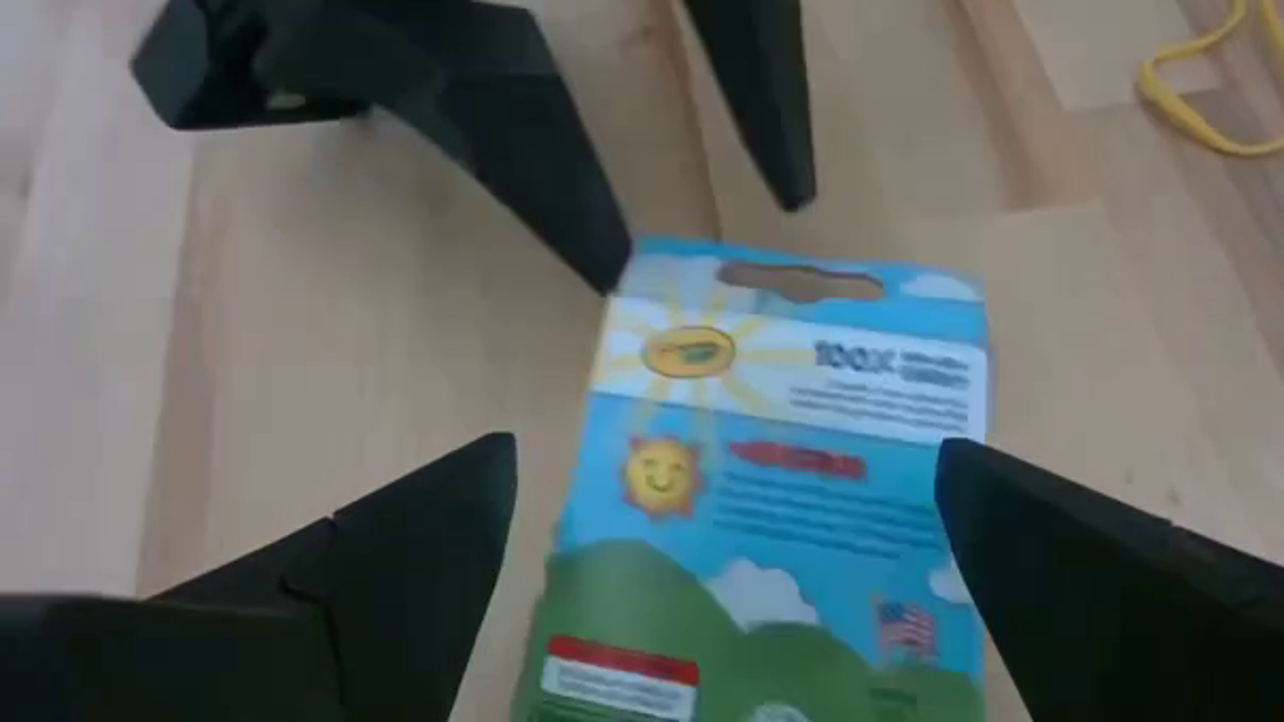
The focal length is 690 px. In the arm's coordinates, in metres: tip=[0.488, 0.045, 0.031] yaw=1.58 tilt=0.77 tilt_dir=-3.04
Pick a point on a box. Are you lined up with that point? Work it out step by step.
Box: at (775, 497)
Where the gripper would land if lowered straight down: (739, 480)
Error right in the picture ≈ 0.006 m
Error up in the picture ≈ -0.004 m
Picture right, in the arm's axes = (cos(yaw), sin(yaw)) = (cos(1.58), sin(1.58)) = (-0.009, 1.000)
Picture up, in the arm's axes = (-sin(yaw), cos(yaw)) = (-1.000, -0.009)
Move = error right · picture right + error up · picture up = 0.006 · (-0.009, 1.000) + (-0.004) · (-1.000, -0.009) = (0.004, 0.006) m
New position = tip + move = (0.488, 0.045) + (0.004, 0.006) = (0.492, 0.051) m
Distance to move = √(0.004² + 0.006²) = 0.007 m
Lined up (within 0.02 m)? 0.007 < 0.02, so yes
